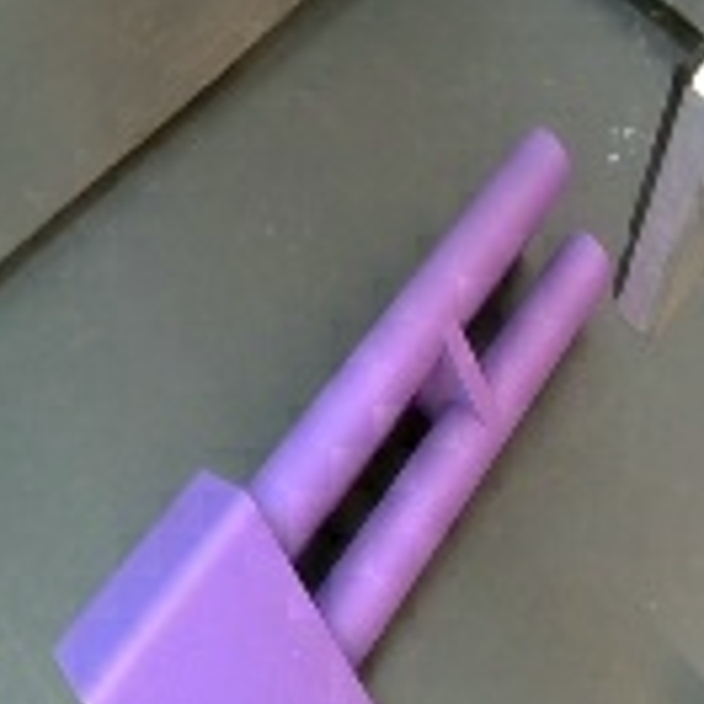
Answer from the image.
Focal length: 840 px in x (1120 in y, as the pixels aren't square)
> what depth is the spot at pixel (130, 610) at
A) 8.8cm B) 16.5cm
B
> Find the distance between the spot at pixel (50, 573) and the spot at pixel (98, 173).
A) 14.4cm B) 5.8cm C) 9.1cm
C
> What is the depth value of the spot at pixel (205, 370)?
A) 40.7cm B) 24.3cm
B
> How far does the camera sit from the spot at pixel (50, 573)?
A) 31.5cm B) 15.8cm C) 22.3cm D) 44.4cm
C
